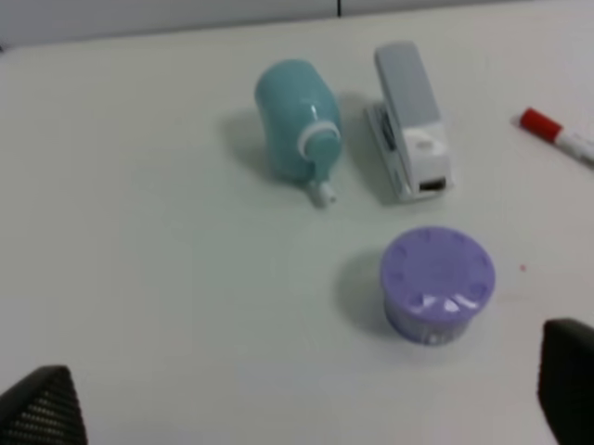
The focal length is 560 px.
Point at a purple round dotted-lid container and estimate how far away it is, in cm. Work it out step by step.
Pixel: (437, 282)
Edge pixels: (393, 325), (470, 237)
Size in the image = sqrt((470 - 393)^2 + (325 - 237)^2) = 117 px
Actual size ≈ 8.0 cm
Distance from the camera = focal length * actual size / size in the image = 560 * 8.0 / 117 = 38.3 cm
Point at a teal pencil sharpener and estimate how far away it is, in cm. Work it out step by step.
Pixel: (299, 115)
Edge pixels: (287, 59), (319, 205)
Size in the image = sqrt((319 - 287)^2 + (205 - 59)^2) = 149 px
Actual size ≈ 12.6 cm
Distance from the camera = focal length * actual size / size in the image = 560 * 12.6 / 149 = 47.4 cm
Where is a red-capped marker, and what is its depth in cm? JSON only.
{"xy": [558, 133], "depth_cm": 50.8}
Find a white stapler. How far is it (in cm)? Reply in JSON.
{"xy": [413, 121], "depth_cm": 44.9}
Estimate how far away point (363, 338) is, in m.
0.408
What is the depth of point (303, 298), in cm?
43.3
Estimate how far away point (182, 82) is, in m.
0.621
